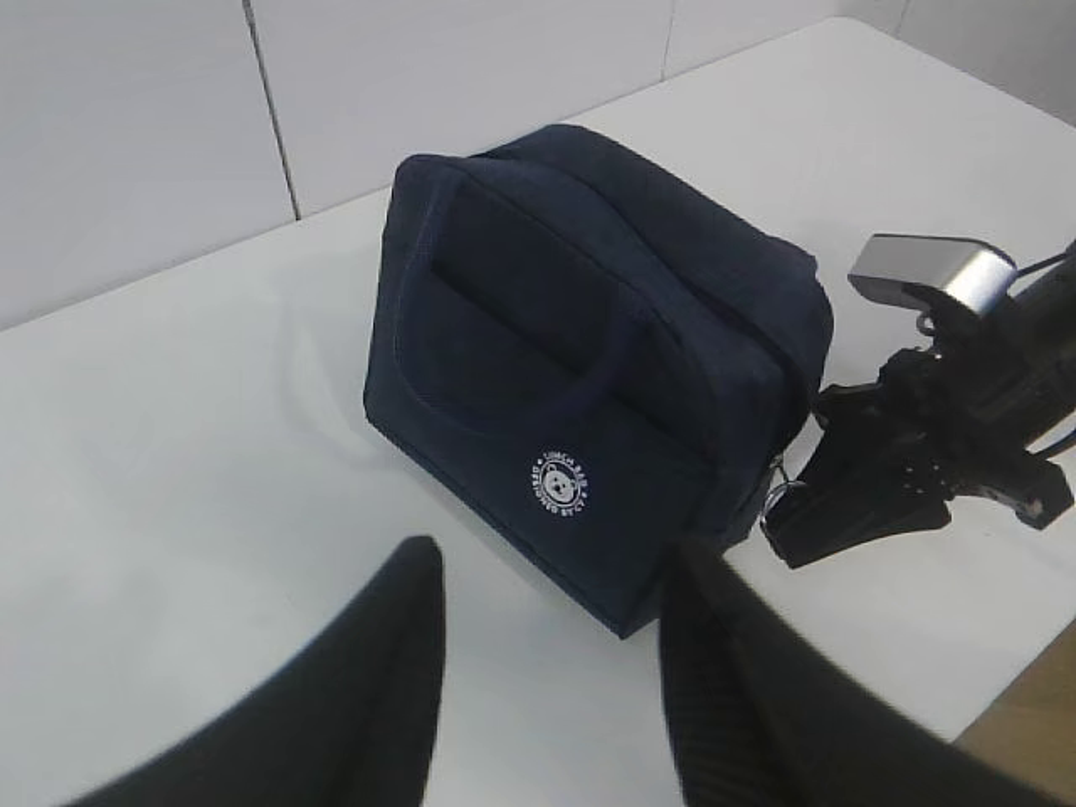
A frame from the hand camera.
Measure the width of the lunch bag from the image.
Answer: 23.0 centimetres
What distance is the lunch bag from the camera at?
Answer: 38.6 centimetres
